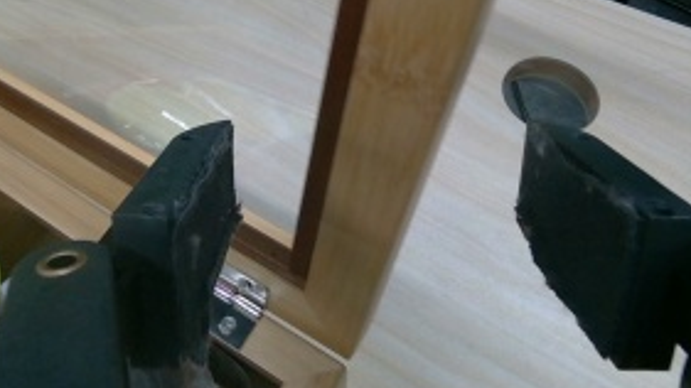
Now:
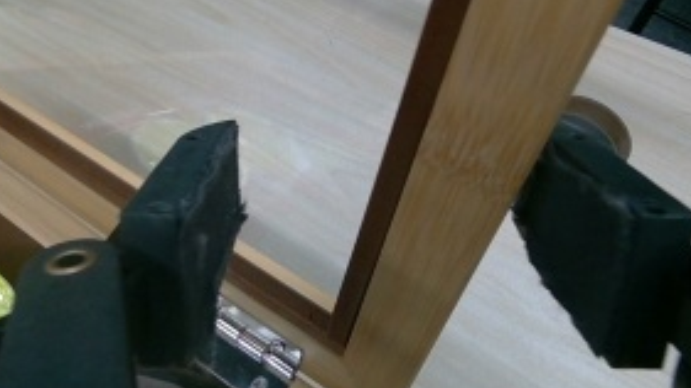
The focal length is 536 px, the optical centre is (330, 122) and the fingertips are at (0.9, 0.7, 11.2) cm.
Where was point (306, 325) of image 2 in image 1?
[268, 262]
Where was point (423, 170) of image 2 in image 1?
[361, 88]
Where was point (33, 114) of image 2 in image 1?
[9, 78]
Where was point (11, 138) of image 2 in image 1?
out of view
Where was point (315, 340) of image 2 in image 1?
[278, 275]
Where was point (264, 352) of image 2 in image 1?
[233, 294]
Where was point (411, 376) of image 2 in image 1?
[368, 304]
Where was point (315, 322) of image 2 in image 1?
[277, 258]
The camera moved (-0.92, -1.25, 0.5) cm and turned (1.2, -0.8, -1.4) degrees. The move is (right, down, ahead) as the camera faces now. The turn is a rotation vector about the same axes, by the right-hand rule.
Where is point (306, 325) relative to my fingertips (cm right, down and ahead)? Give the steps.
Match in image 1: (268, 262)
Lens distortion: small
Without the rotation = (268, 262) rotated by (-1.2, 0.8, 1.4) degrees = (272, 272)
Shift in y = 272 - 325 = -53 px
Pixels from centre = 272 - 122 = 150 px
Depth = (focal length × move down - pixels from centre × move ahead) / shift = (536 × (-1.25) - 150 × 0.5) / (-53) = (-670 - 75) / (-53) = -745 / (-53) = 14.1 cm
Right of the camera = (x - centre x) × depth / focal length = (306 - 330) × 14.1 / 536 = -0.6 cm
Down from the camera = (y - centre y) × depth / focal length = (325 - 122) × 14.1 / 536 = 5.3 cm
Offset = (right, down, depth) - fingertips = (-0.6, 5.3, 14.1) - (0.9, 0.7, 11.2) = (-1.5, 4.6, 2.9) cm
Would the fingertips close on that exact spot? no
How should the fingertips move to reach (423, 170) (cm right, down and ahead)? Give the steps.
Match in image 1: (361, 88)
Lens distortion: small
Without the rotation = (361, 88) rotated by (-1.2, 0.8, 1.4) degrees = (369, 100)
Shift in y = 100 - 170 = -70 px
Pixels from centre = 100 - 122 = -22 px
Depth = (focal length × move down - pixels from centre × move ahead) / shift = (536 × (-1.25) - (-22) × 0.5) / (-70) = (-670 - (-11)) / (-70) = -659 / (-70) = 9.4 cm
Right of the camera = (x - centre x) × depth / focal length = (423 - 330) × 9.4 / 536 = 1.6 cm
Down from the camera = (y - centre y) × depth / focal length = (170 - 122) × 9.4 / 536 = 0.8 cm
Offset = (right, down, depth) - fingertips = (1.6, 0.8, 9.4) - (0.9, 0.7, 11.2) = (0.7, 0.1, -1.8) cm
Would the fingertips close on that exact spot? yes
